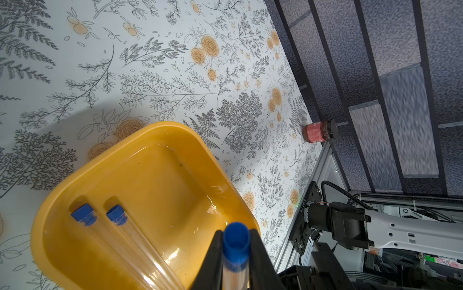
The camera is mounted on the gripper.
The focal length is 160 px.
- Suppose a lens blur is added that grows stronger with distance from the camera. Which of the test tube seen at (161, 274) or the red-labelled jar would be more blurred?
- the red-labelled jar
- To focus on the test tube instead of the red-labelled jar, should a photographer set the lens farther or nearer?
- nearer
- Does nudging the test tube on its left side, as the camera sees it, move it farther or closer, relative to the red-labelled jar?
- closer
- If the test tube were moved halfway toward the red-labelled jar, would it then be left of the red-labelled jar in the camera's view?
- yes
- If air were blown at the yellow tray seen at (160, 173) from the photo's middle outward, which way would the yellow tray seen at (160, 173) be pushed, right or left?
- left
